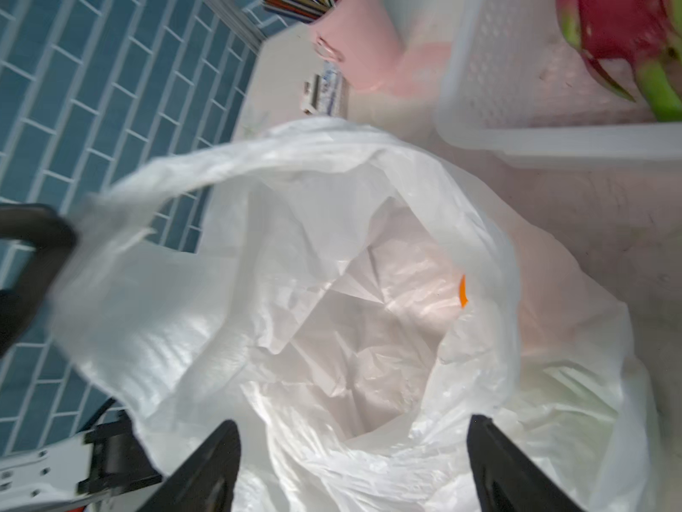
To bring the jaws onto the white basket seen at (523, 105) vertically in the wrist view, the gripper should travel 9cm up.
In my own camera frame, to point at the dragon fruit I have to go up.
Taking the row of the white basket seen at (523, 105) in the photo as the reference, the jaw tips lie below it.
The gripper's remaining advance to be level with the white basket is 26cm.
